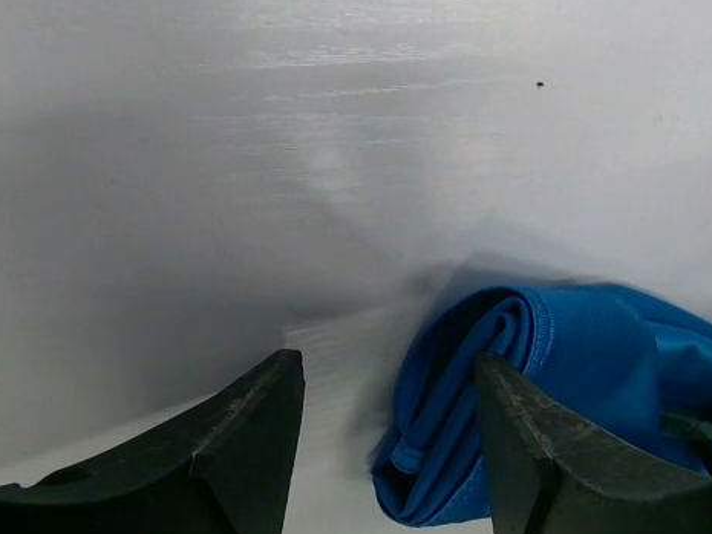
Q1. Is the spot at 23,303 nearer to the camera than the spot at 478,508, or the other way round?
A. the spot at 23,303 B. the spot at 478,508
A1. A.

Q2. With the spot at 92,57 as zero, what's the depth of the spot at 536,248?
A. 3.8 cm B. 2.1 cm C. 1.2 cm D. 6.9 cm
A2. D.

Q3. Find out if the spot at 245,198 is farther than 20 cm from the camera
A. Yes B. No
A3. B.

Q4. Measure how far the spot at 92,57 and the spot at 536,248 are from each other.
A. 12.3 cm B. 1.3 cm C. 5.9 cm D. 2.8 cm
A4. A.

